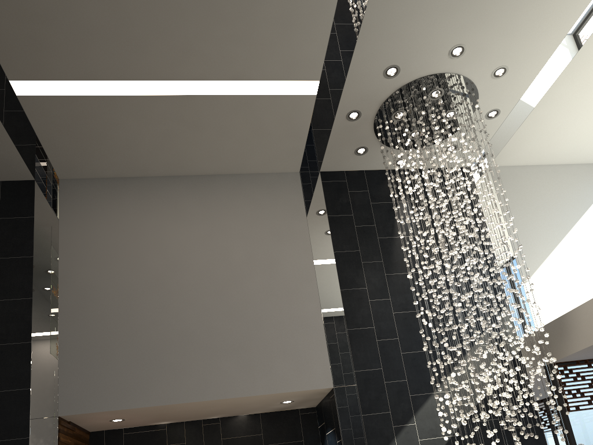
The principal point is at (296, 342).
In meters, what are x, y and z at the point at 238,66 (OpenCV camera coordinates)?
(-0.60, -2.89, 5.23)

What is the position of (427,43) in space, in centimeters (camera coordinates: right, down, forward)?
(138, -316, 527)

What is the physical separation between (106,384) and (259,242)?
264 centimetres

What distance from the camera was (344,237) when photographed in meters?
6.85

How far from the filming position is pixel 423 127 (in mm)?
6095

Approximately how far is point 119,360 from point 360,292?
10.4ft

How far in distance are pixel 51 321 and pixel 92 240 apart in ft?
3.84

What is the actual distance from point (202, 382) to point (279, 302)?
1.41m

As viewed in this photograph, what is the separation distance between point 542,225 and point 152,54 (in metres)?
5.73

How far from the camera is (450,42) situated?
17.4 feet

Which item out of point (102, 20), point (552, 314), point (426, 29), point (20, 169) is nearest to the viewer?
point (102, 20)

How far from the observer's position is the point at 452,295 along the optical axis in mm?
6131

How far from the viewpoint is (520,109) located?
254 inches

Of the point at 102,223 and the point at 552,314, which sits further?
the point at 552,314

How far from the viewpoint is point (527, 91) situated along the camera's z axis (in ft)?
20.2

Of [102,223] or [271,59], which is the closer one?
[271,59]

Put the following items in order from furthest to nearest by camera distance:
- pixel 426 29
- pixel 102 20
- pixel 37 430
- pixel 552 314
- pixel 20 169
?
pixel 552 314, pixel 20 169, pixel 37 430, pixel 426 29, pixel 102 20

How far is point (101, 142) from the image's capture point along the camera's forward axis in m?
6.02

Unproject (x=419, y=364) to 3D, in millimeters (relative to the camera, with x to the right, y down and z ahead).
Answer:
(1584, 286, 6427)

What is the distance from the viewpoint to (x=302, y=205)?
6922mm

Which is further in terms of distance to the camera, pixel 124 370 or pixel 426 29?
pixel 124 370

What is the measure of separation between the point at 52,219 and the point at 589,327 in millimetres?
6701

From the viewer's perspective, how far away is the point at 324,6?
471cm
